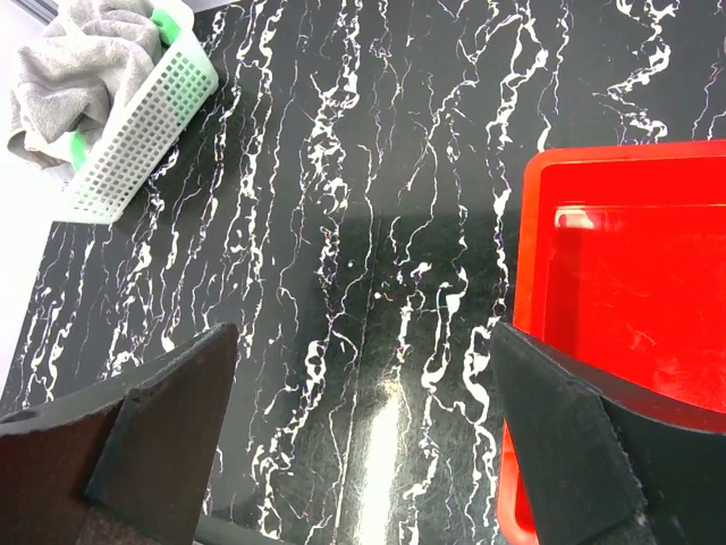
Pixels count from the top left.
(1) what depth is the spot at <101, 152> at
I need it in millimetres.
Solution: 548 mm
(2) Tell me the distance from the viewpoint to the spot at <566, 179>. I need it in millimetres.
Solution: 362 mm
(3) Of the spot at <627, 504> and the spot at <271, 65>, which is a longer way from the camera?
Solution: The spot at <271, 65>
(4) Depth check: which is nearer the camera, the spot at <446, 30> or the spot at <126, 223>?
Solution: The spot at <446, 30>
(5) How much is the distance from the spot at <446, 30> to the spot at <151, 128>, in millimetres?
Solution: 398 mm
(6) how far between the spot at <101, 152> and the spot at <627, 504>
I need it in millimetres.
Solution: 635 mm
